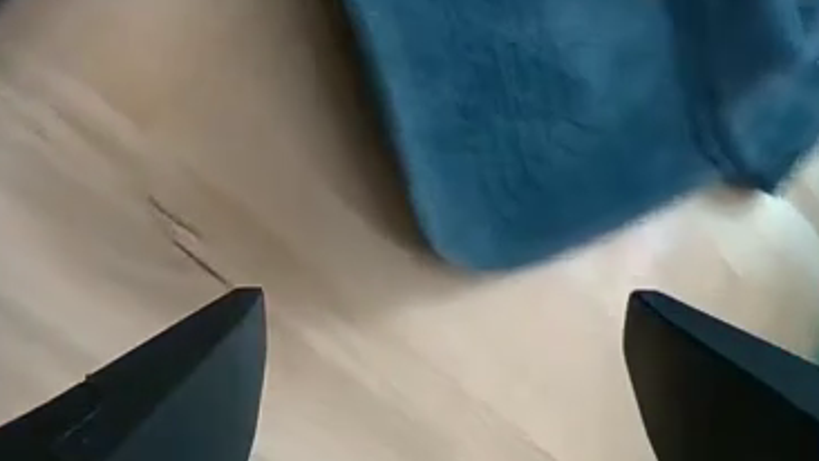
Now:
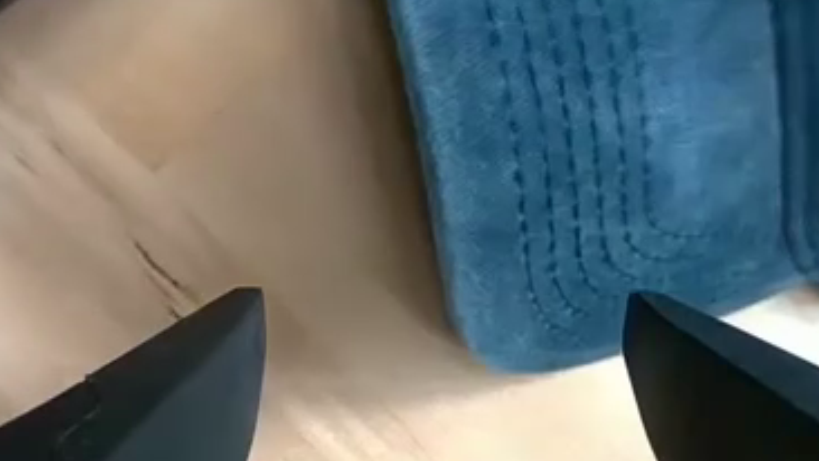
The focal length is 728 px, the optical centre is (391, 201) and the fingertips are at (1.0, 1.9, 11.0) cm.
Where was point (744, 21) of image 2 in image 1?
out of view
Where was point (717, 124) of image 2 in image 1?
[614, 33]
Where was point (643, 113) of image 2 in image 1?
[550, 26]
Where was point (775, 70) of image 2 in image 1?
out of view
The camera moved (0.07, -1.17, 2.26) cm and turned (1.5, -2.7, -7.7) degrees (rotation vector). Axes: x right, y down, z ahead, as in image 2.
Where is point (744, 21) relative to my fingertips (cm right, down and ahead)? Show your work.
In image 1: out of view, so can't triangulate
Estimated depth ≈ 13.8 cm
Right of the camera = (x − centre x) × depth ÷ focal length = (744 − 391) × 13.8 ÷ 728 = 6.7 cm
Down from the camera = (y − centre y) × depth ÷ focal length = (21 − 201) × 13.8 ÷ 728 = -3.4 cm
From the fingertips = (right, down, depth) − fingertips = (6.7, -3.4, 13.8) − (1.0, 1.9, 11.0) = (5.7, -5.3, 2.8) cm
Between the fingers? no
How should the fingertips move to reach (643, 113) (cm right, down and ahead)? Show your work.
In image 1: (550, 26)
Lens distortion: small
With the camera's turn undone = (550, 26) rotated by (-1.5, 2.7, 7.7) degrees = (606, 69)
Disparity in y = 69 − 113 = -44 px
Pixels from centre = 69 − 201 = -132 px
Depth = (focal length × move down − pixels from centre × move ahead) ÷ disparity = (728 × (-1.17) − (-132) × 2.26) ÷ (-44) = (-851.76 − (-298.32)) ÷ (-44) = -553.44 ÷ (-44) = 12.6 cm
Right of the camera = (x − centre x) × depth ÷ focal length = (643 − 391) × 12.6 ÷ 728 = 4.4 cm
Down from the camera = (y − centre y) × depth ÷ focal length = (113 − 201) × 12.6 ÷ 728 = -1.5 cm
From the fingertips = (right, down, depth) − fingertips = (4.4, -1.5, 12.6) − (1.0, 1.9, 11.0) = (3.4, -3.4, 1.6) cm
Between the fingers? no
